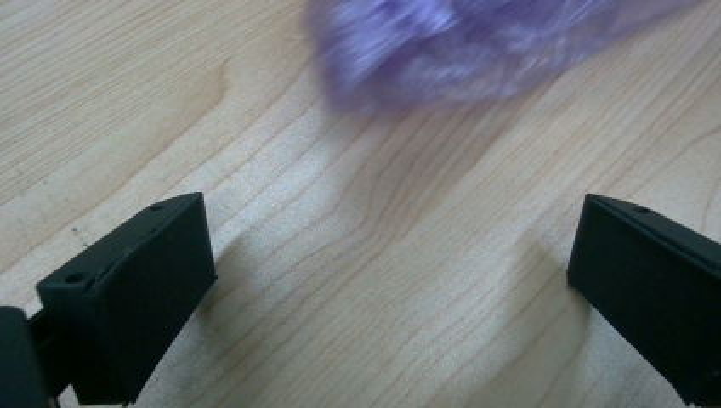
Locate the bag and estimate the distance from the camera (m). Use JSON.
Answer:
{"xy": [475, 43], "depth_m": 0.130}

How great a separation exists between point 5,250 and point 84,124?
42 millimetres

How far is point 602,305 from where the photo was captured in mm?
77

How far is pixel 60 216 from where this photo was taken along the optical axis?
10.3 centimetres

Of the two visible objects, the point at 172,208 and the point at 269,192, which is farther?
the point at 269,192

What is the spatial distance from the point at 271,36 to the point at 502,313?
117mm

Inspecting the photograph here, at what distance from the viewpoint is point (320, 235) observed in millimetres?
100

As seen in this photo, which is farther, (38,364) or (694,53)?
(694,53)

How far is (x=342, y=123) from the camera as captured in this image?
0.379 feet

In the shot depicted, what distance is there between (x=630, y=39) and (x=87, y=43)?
19.3 centimetres

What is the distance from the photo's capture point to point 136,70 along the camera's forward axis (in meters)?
0.125

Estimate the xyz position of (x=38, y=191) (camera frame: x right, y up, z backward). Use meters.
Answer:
(-0.093, 0.004, -0.106)

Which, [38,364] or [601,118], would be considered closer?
[38,364]

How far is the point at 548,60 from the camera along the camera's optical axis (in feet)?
0.416

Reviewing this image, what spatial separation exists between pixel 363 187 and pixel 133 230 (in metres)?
0.058

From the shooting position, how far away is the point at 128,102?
0.119m

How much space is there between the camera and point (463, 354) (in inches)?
3.47

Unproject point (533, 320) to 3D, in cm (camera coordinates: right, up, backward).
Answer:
(4.3, -2.9, -9.1)
